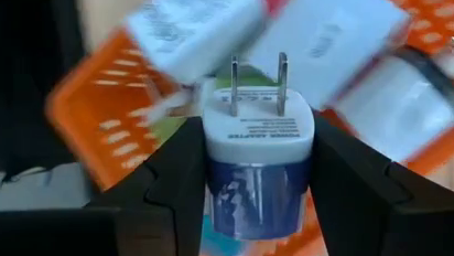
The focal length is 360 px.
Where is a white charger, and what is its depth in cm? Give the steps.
Location: (257, 117)
Edge pixels: (255, 86), (267, 238)
Span in the image = sqrt((267 - 255)^2 + (238 - 86)^2) = 152 px
Physical span: about 4.1 cm
Distance = focal length * physical span / span in the image = 360 * 4.1 / 152 = 9.7 cm
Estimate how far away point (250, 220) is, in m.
0.09
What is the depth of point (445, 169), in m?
0.17
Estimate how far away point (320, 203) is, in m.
0.09
